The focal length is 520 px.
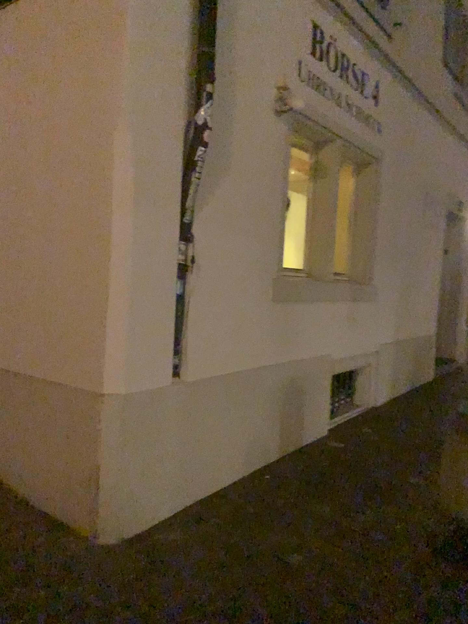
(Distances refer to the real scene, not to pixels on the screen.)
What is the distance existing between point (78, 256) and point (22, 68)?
1.25 meters

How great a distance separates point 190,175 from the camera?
9.69ft

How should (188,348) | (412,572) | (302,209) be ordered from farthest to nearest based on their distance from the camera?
1. (302,209)
2. (188,348)
3. (412,572)

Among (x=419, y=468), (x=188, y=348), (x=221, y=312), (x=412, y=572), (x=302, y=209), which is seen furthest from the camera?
(x=302, y=209)

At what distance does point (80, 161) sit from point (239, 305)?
4.38 feet

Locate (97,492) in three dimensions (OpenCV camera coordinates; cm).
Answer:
(-69, 95, 265)

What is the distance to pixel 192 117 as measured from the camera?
9.48ft

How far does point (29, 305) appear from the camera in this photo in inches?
119

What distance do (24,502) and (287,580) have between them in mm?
1548

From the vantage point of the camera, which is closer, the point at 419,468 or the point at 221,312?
the point at 221,312

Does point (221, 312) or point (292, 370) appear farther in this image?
point (292, 370)

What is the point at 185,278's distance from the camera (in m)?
3.01

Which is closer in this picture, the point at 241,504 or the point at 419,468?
the point at 241,504

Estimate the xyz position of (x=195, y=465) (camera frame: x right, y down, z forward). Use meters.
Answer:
(-0.23, 0.98, 3.18)

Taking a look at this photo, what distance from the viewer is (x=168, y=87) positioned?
2.75 m

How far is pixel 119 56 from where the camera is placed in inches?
99.6

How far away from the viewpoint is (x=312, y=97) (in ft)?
13.3

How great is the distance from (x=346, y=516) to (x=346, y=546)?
0.34 meters

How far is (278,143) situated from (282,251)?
119 cm

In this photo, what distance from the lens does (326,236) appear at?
4.55 m

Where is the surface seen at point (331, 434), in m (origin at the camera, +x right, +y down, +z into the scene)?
(0.88, 1.15, 4.64)

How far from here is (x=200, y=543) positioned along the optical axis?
2711 millimetres

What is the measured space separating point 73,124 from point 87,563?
87.3 inches
